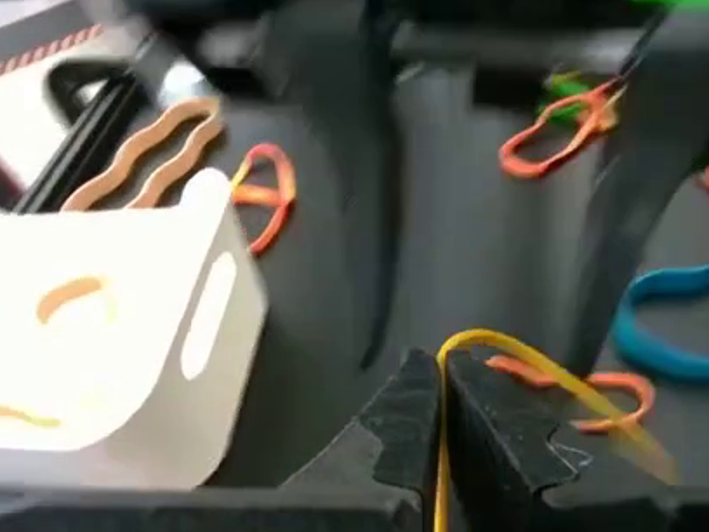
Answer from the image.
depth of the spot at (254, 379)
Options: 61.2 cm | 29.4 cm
29.4 cm
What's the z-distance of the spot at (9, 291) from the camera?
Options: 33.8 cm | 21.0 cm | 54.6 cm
33.8 cm
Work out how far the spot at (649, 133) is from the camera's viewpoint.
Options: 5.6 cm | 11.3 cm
11.3 cm
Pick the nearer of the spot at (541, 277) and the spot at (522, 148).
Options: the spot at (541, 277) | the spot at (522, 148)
the spot at (541, 277)
